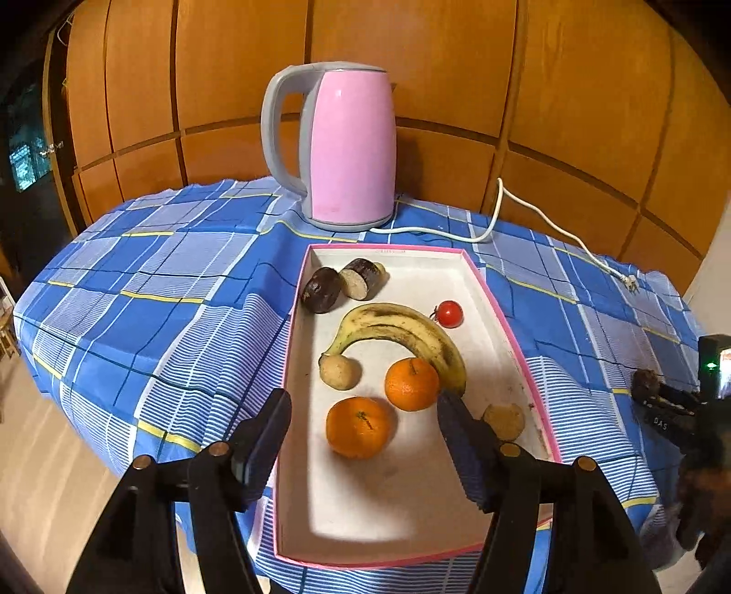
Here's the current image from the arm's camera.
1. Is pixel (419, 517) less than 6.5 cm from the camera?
no
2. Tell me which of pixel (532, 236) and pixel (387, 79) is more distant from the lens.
Pixel (532, 236) is the more distant one.
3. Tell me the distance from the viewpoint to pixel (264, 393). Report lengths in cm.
It's about 20 cm away.
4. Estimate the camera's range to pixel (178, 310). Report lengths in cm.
27 cm or so.
